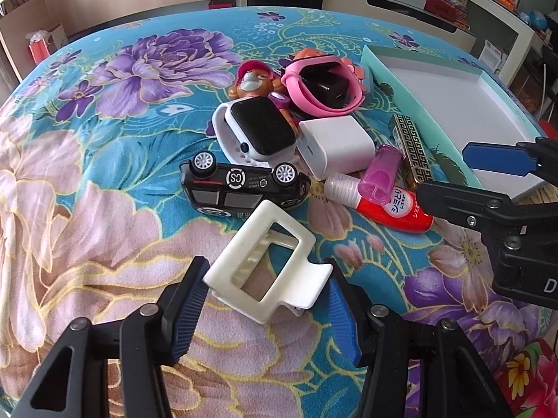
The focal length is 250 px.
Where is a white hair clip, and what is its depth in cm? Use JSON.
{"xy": [263, 263], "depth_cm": 13.5}
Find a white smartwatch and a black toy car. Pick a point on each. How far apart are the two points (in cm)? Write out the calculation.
White smartwatch: pixel (257, 133), depth ≈ 13.1 cm
Black toy car: pixel (243, 190), depth ≈ 12.7 cm
Difference across the image ≈ 3.1 cm
Depth difference = 13.1 - 12.7 = 0.4 cm
Straight-line distance = √(difference across the image² + depth difference²) = √(3.1² + 0.4²) = 3.1 cm
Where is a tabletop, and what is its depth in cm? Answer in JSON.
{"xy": [102, 170], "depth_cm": 16.3}
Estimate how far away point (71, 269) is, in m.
0.124
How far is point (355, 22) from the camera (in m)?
0.349
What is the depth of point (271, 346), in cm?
11.2
